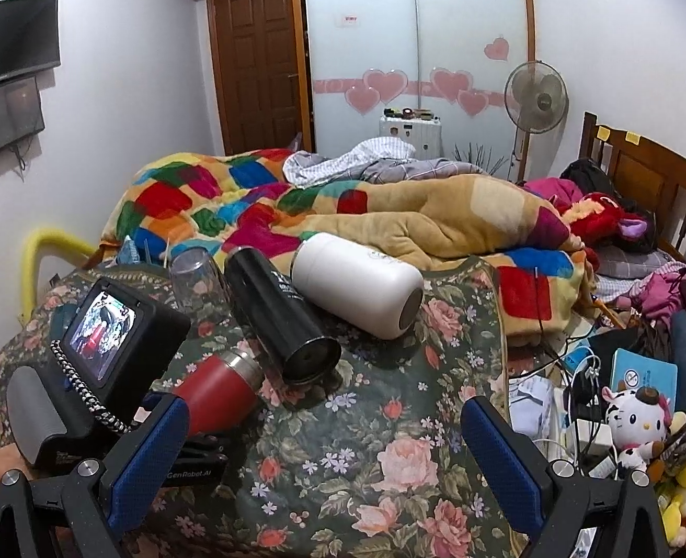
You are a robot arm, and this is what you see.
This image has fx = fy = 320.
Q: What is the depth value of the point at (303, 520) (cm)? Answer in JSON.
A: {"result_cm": 20}
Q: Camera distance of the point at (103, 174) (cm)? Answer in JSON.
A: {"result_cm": 137}
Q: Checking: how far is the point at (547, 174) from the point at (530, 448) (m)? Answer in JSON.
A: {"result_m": 2.16}
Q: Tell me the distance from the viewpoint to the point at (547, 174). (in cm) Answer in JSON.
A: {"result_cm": 168}
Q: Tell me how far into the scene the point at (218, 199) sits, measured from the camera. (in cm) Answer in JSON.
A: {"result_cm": 93}
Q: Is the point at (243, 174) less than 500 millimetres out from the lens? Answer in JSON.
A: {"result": false}
